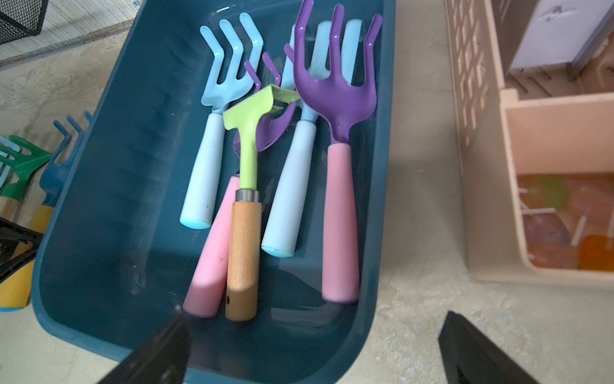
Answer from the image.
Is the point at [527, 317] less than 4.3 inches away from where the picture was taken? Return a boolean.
false
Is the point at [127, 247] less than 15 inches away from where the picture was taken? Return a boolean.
true
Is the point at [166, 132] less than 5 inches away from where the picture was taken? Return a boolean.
false
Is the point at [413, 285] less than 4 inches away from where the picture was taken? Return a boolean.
false
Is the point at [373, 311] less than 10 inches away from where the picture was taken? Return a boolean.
true
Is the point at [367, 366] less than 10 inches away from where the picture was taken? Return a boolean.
true
